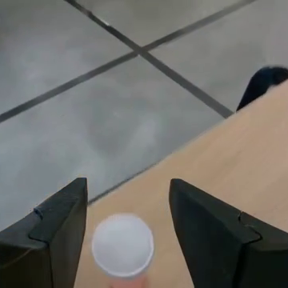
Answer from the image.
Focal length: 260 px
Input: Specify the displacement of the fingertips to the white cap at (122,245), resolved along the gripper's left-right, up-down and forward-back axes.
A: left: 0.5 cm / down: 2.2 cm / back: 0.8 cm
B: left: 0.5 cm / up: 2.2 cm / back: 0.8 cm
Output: A: left: 0.5 cm / down: 2.2 cm / back: 0.8 cm
